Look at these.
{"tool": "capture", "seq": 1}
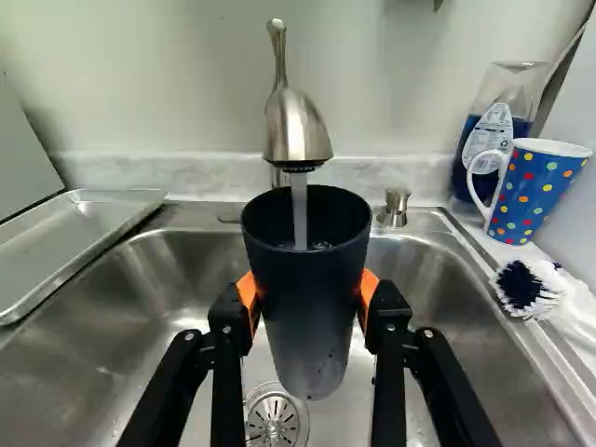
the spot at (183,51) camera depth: 37.5 cm
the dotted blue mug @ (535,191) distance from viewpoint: 29.1 cm
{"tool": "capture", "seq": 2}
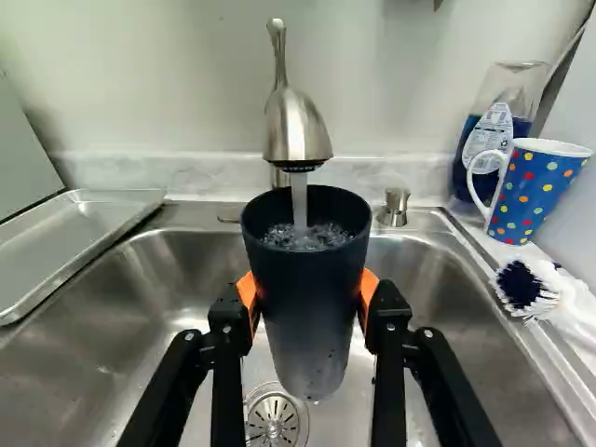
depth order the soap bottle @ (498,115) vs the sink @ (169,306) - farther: the sink
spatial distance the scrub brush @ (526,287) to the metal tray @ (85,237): 70.2 cm
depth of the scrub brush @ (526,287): 22.4 cm
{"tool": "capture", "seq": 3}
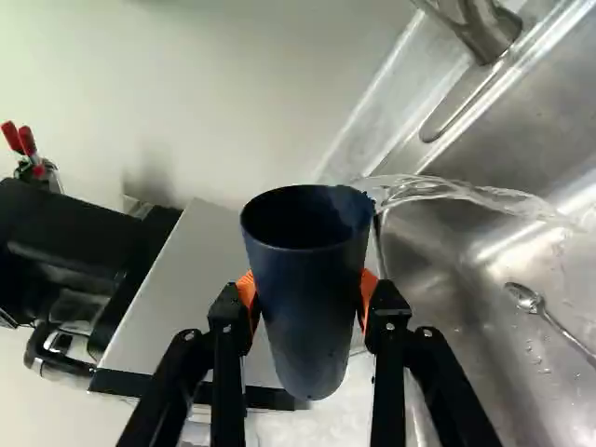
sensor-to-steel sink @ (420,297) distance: 33.0 cm
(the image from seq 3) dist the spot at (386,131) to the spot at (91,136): 62.7 cm
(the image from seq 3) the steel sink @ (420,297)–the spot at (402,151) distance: 24.8 cm
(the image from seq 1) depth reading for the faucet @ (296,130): 15.3 cm
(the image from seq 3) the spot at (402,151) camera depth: 39.3 cm
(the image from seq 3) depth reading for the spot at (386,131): 42.1 cm
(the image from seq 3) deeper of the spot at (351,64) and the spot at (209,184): the spot at (209,184)
